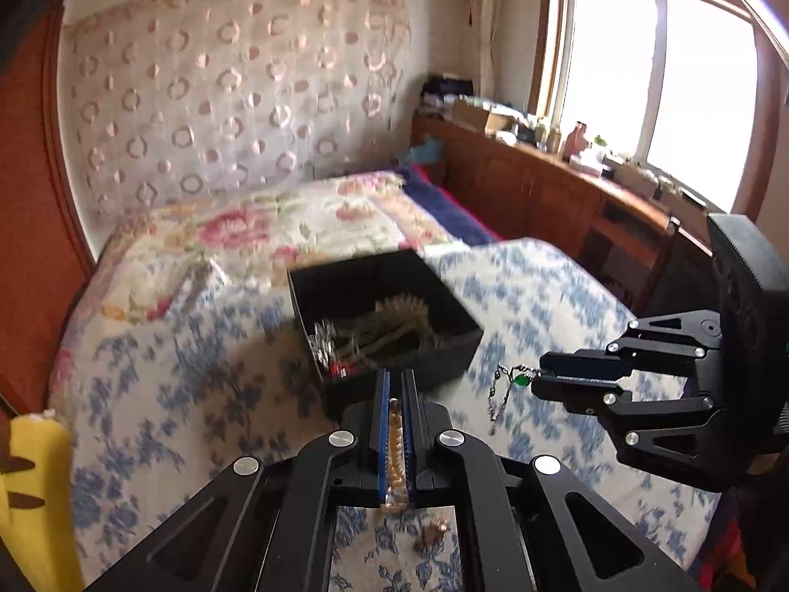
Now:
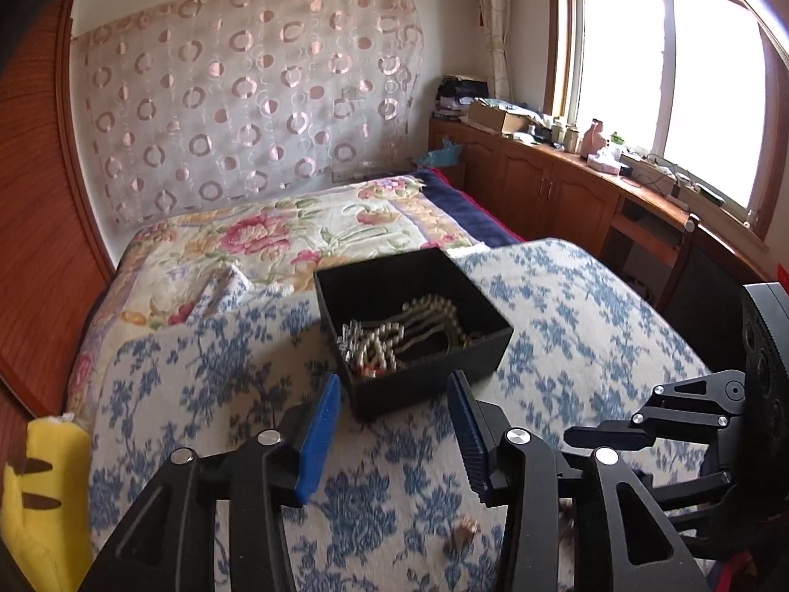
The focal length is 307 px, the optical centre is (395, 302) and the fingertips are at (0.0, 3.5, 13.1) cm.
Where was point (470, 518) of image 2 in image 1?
[440, 517]
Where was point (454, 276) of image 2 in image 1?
[427, 276]
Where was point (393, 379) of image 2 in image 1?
[364, 379]
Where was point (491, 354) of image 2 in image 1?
[461, 355]
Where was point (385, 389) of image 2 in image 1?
[355, 388]
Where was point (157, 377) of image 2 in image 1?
[134, 375]
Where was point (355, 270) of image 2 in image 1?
[329, 268]
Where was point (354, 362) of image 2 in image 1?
[327, 360]
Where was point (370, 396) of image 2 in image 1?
[340, 396]
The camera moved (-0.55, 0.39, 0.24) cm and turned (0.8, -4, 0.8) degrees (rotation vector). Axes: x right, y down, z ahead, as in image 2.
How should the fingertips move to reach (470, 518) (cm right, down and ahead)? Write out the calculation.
In image 1: (440, 517)
Lens distortion: too large to triangulate
Estimated depth ≈ 16.1 cm
Right of the camera ≈ 4.9 cm
Down from the camera ≈ 14.3 cm
From the fingertips = (right, down, depth) - fingertips = (4.9, 14.3, 16.1) - (0.0, 3.5, 13.1) = (4.9, 10.8, 3.0) cm
Between the fingers? no
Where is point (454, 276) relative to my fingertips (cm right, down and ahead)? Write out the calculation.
In image 1: (427, 276)
Lens distortion: small
Corrected for the turn = (427, 276) rotated by (-0.8, 4, -0.8) degrees = (448, 279)
Disparity in x = 448 - 454 = -6 px, too small to triangulate
Estimated depth ≈ 28.1 cm
Right of the camera = (x - centre x) * depth / focal length = (454 - 395) * 28.1 / 307 = 5.4 cm
Down from the camera = (y - centre y) * depth / focal length = (276 - 302) * 28.1 / 307 = -2.4 cm
From the fingertips = (right, down, depth) - fingertips = (5.4, -2.4, 28.1) - (0.0, 3.5, 13.1) = (5.4, -5.9, 15.0) cm
Between the fingers? no
